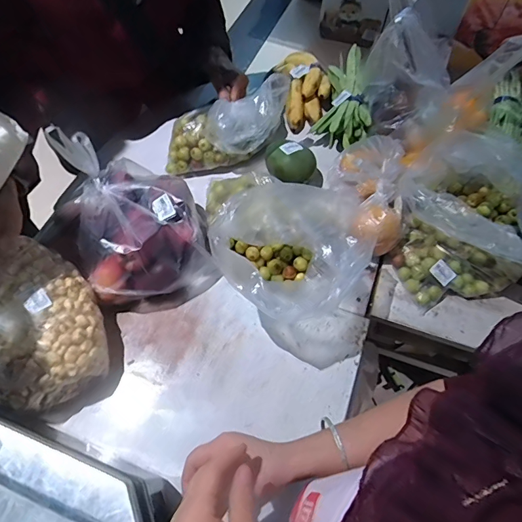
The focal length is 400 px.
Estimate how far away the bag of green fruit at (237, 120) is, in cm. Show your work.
Edge pixels: (167, 160), (285, 106)
True span ≈ 25.4 cm
Span in pixels = sqrt((285 - 167)^2 + (160 - 106)^2) = 130 px
Depth = focal length * true span / span in pixels = 400 * 25.4 / 130 = 78.2 cm
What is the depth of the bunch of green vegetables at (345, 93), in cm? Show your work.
Edge pixels: (358, 46), (330, 148)
True span ≈ 22.4 cm
Span in pixels = sqrt((358 - 330)^2 + (148 - 46)^2) = 106 px
Depth = focal length * true span / span in pixels = 400 * 22.4 / 106 = 84.5 cm
